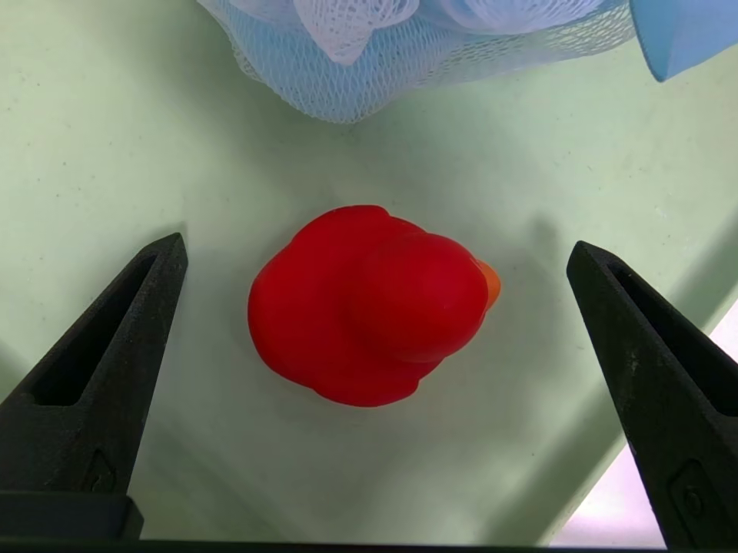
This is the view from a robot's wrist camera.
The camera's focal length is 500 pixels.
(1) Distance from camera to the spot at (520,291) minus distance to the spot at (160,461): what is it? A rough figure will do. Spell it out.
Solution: Two centimetres
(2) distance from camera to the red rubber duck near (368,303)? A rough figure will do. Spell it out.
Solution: Ten centimetres
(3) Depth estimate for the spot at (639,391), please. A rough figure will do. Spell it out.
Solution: Nine centimetres
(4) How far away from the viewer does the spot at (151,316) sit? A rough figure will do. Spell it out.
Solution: Nine centimetres
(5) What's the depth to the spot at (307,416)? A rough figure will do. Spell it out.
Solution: Thirteen centimetres
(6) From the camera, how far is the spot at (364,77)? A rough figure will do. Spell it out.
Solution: Nine centimetres
